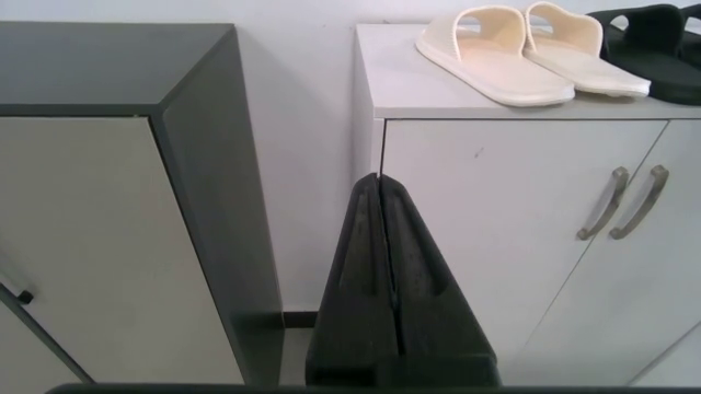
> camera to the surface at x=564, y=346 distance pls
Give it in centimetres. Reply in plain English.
About 54.6 cm.
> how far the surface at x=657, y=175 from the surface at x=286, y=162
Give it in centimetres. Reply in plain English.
Roughly 50.0 cm in a straight line.
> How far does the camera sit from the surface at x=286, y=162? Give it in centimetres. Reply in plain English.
Close to 63.4 cm.
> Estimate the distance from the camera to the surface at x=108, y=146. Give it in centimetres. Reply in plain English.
Estimated at 29.3 cm.
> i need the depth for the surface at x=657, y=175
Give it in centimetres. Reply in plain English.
Depth: 32.7 cm.
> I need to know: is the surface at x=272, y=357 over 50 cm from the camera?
yes
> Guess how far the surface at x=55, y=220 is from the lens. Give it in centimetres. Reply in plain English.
It's roughly 34.6 cm from the lens.
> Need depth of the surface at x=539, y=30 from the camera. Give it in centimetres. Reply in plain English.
Around 37.9 cm.
